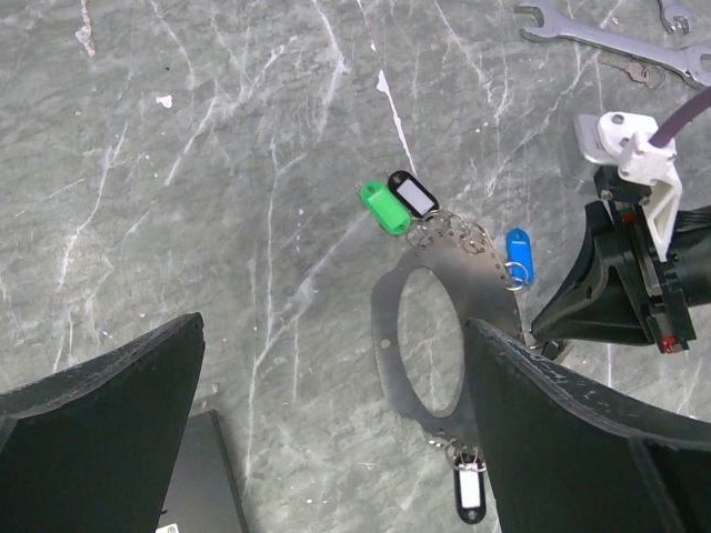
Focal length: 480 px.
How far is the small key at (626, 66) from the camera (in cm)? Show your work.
Actual span ≈ 4.4 cm
Endpoints: (609, 58), (649, 77)
Apparent span = √((649 - 609)² + (77 - 58)²) = 44 px
Distance = focal length · actual span / apparent span = 480 · 4.4 / 44 = 48.0 cm
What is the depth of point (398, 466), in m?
0.346
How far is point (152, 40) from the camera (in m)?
0.379
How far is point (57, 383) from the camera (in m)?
0.091
